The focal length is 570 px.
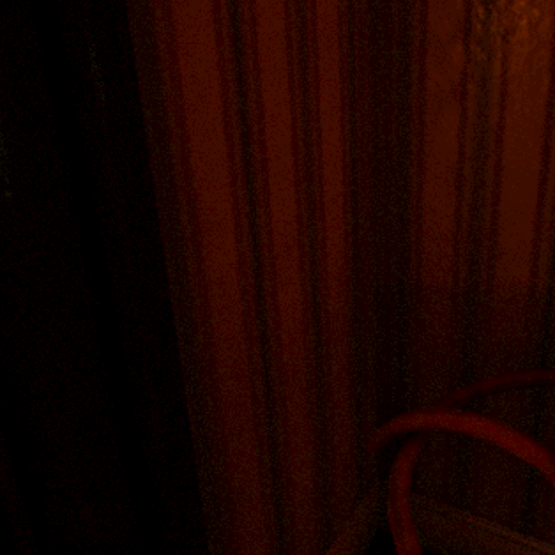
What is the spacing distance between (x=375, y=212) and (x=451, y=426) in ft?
1.91

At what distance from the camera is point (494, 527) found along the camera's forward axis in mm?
1346

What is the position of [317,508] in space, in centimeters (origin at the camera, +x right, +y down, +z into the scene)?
(9, 50, 125)

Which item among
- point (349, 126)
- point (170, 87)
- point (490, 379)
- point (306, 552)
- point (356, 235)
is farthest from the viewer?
point (306, 552)

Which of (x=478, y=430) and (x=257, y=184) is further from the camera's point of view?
(x=257, y=184)

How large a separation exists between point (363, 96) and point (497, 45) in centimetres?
27

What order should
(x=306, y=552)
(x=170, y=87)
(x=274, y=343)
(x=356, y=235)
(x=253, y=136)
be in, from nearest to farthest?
(x=170, y=87) < (x=253, y=136) < (x=274, y=343) < (x=356, y=235) < (x=306, y=552)

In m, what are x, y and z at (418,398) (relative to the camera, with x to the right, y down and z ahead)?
(0.34, 0.29, 1.34)

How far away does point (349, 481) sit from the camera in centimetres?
137

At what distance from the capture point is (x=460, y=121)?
1036mm

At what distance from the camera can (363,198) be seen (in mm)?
1166

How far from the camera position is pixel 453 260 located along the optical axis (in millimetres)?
1153

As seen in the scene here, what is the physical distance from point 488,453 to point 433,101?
2.64 ft

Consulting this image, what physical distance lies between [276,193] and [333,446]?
62 centimetres

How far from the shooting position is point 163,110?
70cm

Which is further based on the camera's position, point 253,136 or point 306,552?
point 306,552

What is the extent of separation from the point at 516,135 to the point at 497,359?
482 millimetres

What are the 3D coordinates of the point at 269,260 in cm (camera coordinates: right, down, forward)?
(-1, -3, 94)

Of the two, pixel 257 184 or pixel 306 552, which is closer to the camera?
pixel 257 184

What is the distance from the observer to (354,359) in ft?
4.17

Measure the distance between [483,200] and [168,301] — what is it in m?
0.69

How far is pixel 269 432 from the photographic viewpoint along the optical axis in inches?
40.8

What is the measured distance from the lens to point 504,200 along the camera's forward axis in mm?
1040
